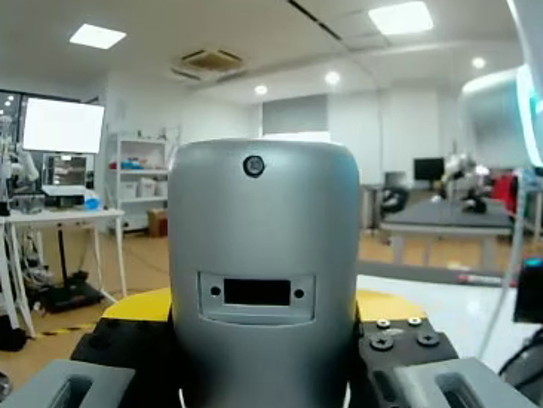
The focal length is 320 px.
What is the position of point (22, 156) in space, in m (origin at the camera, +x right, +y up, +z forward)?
(-2.235, 0.329, 2.160)

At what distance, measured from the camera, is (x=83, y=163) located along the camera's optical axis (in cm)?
198.4

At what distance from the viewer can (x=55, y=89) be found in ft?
14.220

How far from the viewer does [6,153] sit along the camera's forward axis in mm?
1972

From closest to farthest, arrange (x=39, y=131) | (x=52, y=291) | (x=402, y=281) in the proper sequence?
(x=402, y=281), (x=39, y=131), (x=52, y=291)

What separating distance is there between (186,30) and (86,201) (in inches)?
95.04

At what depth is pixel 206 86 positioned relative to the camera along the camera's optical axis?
5144mm

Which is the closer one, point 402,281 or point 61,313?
point 402,281

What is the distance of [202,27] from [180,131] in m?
2.377

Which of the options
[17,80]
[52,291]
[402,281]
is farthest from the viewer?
[17,80]

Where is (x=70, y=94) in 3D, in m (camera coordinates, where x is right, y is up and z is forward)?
(-3.607, 1.822, 4.523)

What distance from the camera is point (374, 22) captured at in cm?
293.2

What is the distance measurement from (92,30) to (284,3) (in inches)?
86.52

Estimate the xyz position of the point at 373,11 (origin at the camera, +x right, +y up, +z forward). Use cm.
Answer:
(104.0, 189.8, 260.0)

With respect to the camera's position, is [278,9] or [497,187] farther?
[497,187]

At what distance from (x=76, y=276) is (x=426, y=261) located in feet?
10.000

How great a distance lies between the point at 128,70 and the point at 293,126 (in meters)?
3.046

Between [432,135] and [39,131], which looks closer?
[39,131]

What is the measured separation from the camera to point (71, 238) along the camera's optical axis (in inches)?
143.70

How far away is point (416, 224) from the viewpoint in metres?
1.506

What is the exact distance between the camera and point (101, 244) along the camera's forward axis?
375.1cm

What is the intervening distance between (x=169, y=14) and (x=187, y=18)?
0.708ft

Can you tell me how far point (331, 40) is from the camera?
11.462 ft
